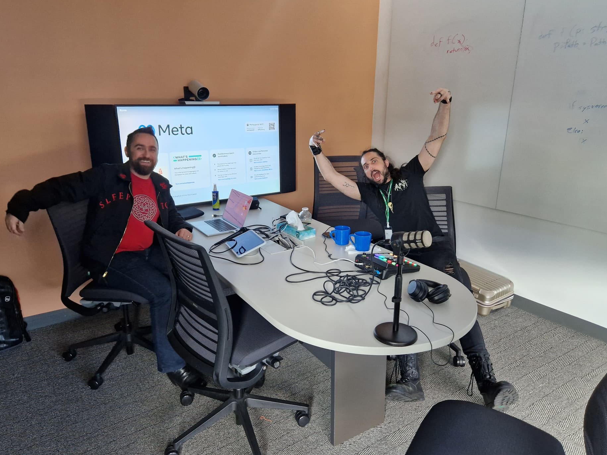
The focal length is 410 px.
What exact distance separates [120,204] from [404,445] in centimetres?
191

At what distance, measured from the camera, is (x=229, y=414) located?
2.05m

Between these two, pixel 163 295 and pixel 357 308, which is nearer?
pixel 357 308

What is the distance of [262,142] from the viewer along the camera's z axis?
10.8 feet

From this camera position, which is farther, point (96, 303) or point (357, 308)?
point (96, 303)

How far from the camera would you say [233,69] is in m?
3.19

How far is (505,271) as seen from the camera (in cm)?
319

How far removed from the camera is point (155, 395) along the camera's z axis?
7.14 ft

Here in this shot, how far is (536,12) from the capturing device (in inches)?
105

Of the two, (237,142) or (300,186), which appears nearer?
(237,142)

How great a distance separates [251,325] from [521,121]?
7.64 feet

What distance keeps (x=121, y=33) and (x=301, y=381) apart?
2481 mm

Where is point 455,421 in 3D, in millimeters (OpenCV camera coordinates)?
(463, 589, 1267)

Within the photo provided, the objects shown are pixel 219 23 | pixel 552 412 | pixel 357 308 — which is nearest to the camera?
pixel 357 308

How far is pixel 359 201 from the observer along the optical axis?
322 cm

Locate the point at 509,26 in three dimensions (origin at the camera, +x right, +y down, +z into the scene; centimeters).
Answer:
(139, -136, 284)

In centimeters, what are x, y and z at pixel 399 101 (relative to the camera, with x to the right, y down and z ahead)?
(87, -114, 377)

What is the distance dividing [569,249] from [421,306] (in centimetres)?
178

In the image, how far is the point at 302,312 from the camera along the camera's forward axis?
150 centimetres

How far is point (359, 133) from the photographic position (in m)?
4.00

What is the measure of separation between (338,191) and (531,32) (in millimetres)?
1625

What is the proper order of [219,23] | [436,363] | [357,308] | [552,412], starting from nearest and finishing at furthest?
1. [357,308]
2. [552,412]
3. [436,363]
4. [219,23]

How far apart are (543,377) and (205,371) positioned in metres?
1.88
